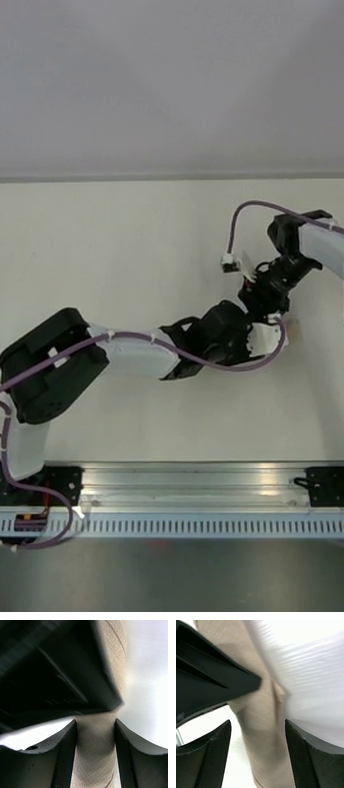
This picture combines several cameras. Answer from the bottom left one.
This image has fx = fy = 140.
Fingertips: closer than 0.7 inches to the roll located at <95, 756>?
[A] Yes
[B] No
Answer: B
